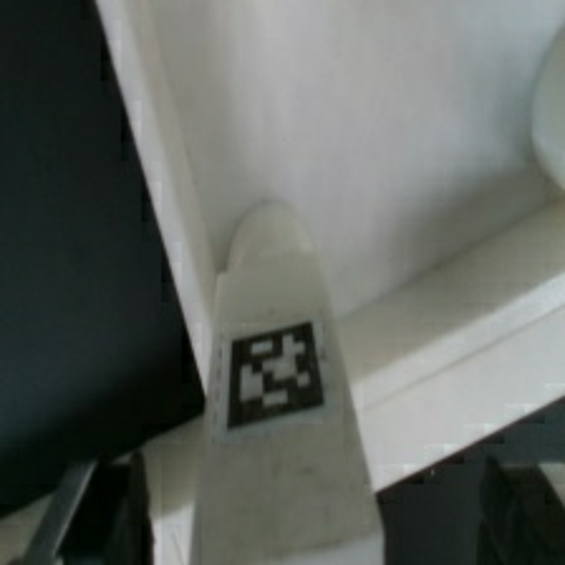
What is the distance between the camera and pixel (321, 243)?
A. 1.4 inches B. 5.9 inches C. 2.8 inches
B
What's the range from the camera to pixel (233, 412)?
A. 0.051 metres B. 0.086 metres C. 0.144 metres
B
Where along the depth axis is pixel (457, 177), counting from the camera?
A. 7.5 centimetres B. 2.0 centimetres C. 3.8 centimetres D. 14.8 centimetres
D
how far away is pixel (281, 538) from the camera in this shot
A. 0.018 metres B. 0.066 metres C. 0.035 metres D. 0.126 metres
B
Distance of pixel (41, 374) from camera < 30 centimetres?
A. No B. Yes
B
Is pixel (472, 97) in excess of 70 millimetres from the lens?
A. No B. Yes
B
